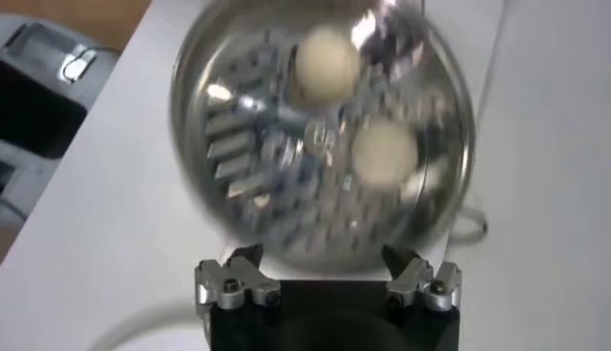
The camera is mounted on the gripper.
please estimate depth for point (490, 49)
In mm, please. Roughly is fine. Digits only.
635
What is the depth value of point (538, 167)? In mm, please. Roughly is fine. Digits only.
552
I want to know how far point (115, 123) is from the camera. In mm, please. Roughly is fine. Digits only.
442
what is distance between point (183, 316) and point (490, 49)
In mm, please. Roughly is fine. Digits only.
735
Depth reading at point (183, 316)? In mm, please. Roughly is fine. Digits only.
415
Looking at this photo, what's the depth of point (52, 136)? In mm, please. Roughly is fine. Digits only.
853
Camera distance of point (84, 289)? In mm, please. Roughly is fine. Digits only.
394
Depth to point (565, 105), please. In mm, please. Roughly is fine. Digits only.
558
